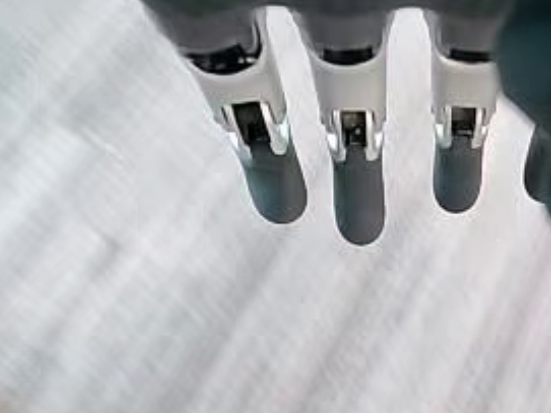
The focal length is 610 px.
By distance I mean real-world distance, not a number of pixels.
Pixel (249, 216) and pixel (39, 377): distance?
Answer:
About 9.1 in
how far away is pixel (66, 224) from pixel (273, 192)
Answer:
About 17.5 in
Can you tell how far pixel (373, 259) is from the camera?
Answer:
About 25.6 in
Pixel (39, 377) is further than pixel (204, 21) by how much?
Answer:
About 16.6 in
Tell me how far into the scene pixel (249, 216) sits, measured from the camera.
Answer:
About 24.4 in
does pixel (66, 224) sit further than 14 in away from the lens
Answer:
Yep
In this image, is pixel (273, 192) over 9 in away from the camera?
Answer:
Nope
